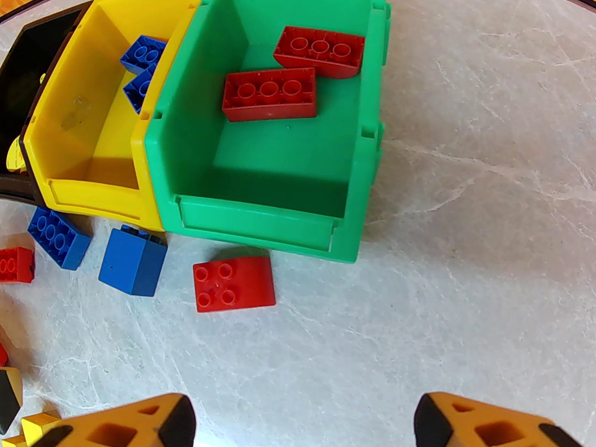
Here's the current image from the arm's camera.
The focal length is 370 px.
1. Which is nearer the left edge of the frame, the blue brick @ (60, 237) or the red lego @ (233, 284)?
The blue brick
2. Does a push to the right in the image carry the red lego @ (233, 284) toward or away from the blue brick @ (60, 237)?
Away from
